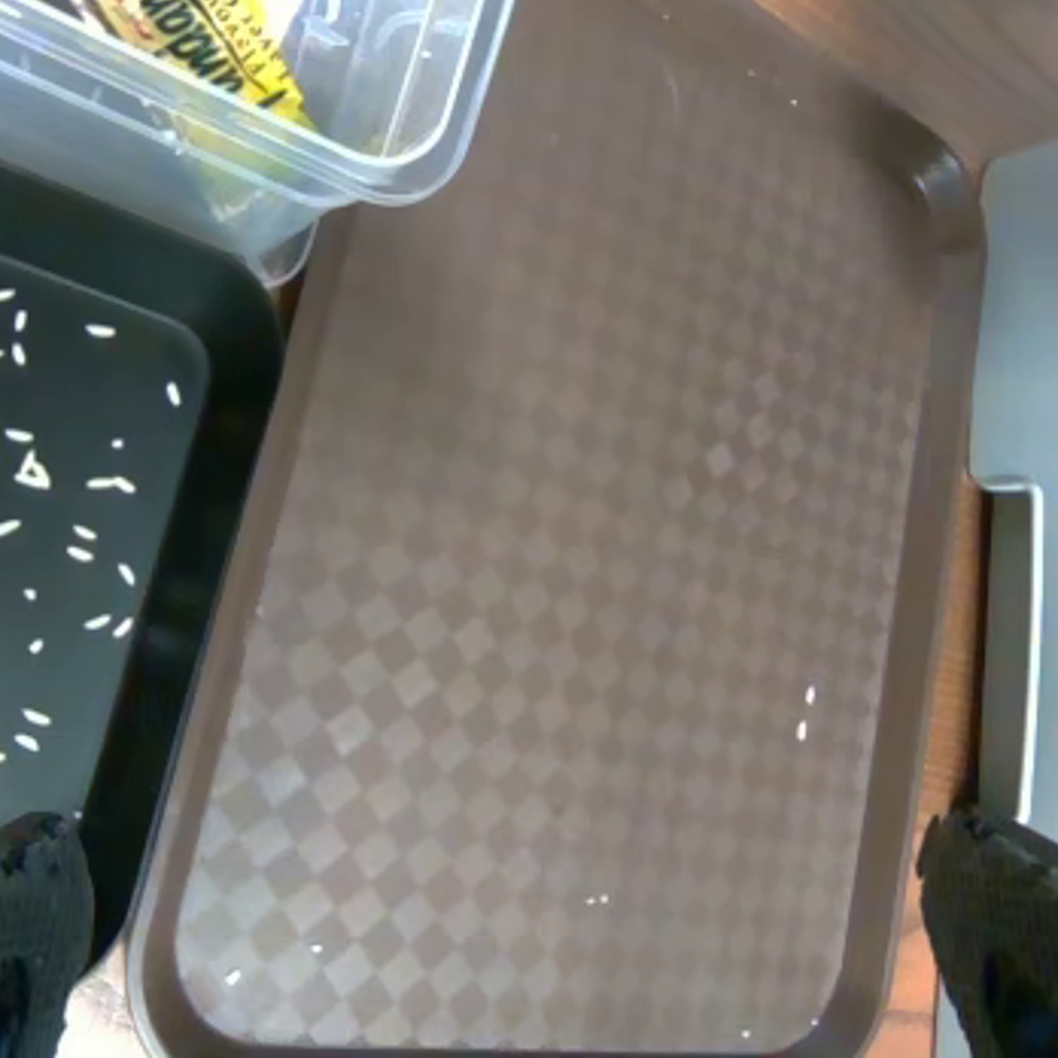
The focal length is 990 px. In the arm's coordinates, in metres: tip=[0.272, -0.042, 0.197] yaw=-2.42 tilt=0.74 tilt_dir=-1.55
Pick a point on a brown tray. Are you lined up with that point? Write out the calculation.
Brown tray: pixel (536, 834)
Going straight down, the gripper lands at: (119, 689)
Error right in the image ≈ 0.136 m
Error up in the image ≈ -0.053 m
Image right, in the arm's axes = (cos(yaw), sin(yaw)) = (cos(-2.42), sin(-2.42)) = (-0.751, -0.661)
Image up, in the arm's axes = (-sin(yaw), cos(yaw)) = (0.661, -0.751)
Move = error right × image right + error up × image up = 0.136 × (-0.751, -0.661) + (-0.053) × (0.661, -0.751) = (-0.137, -0.050) m
Goal = tip + move = (0.272, -0.042) + (-0.137, -0.050) = (0.135, -0.092) m
Distance to move = √((-0.137)² + (-0.050)²) = 0.146 m
Lined up (within 0.02 m)? 0.146 ≥ 0.02, so no
